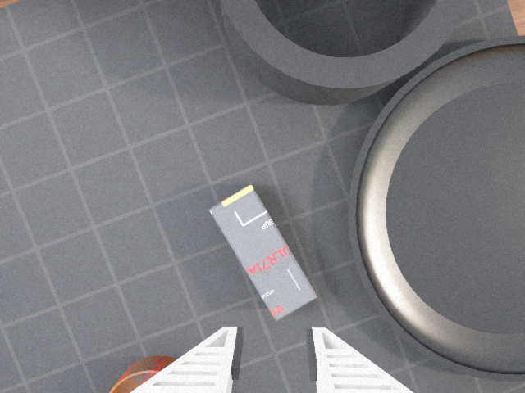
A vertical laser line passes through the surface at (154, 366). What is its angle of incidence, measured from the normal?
89°
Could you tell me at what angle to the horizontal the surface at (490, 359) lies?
26°
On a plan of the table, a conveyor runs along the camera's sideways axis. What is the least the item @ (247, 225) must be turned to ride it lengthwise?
59°
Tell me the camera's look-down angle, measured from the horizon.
86°
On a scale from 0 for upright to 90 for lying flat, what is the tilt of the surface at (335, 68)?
90°
